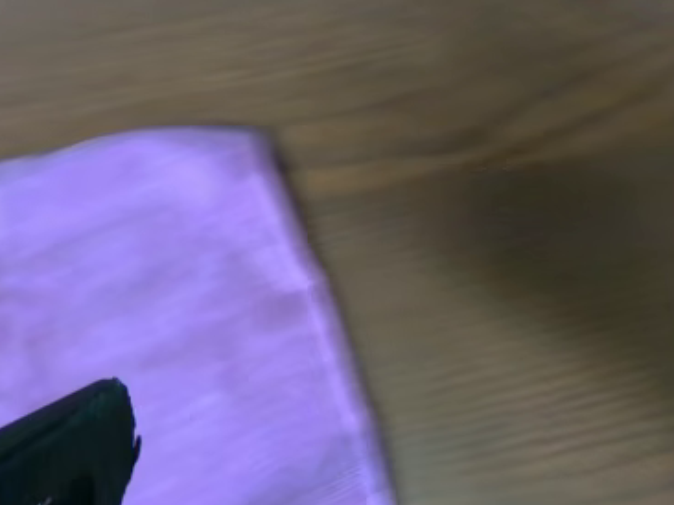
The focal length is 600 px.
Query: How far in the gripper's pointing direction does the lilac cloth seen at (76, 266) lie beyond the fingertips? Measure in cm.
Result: approx. 18.3 centimeters
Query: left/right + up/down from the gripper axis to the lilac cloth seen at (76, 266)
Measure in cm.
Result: left 17.0 centimeters, then down 7.2 centimeters
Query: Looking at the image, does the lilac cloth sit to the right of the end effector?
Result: nope
